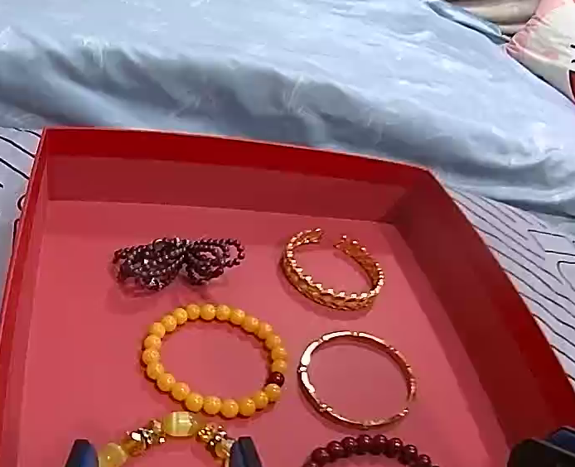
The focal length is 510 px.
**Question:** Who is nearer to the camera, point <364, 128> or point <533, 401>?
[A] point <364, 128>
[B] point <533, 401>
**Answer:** [B] point <533, 401>

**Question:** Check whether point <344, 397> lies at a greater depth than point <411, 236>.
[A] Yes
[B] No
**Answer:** [B] No

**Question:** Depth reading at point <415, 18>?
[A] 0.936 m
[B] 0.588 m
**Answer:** [A] 0.936 m

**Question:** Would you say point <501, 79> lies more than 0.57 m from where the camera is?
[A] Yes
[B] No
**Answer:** [A] Yes

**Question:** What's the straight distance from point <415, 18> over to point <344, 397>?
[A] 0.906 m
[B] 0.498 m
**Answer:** [A] 0.906 m

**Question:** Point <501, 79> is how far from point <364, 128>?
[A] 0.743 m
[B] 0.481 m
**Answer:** [B] 0.481 m

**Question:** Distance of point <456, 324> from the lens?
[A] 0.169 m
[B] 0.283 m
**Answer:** [B] 0.283 m

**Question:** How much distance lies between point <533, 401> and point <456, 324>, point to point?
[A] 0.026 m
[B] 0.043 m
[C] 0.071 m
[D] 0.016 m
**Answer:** [C] 0.071 m

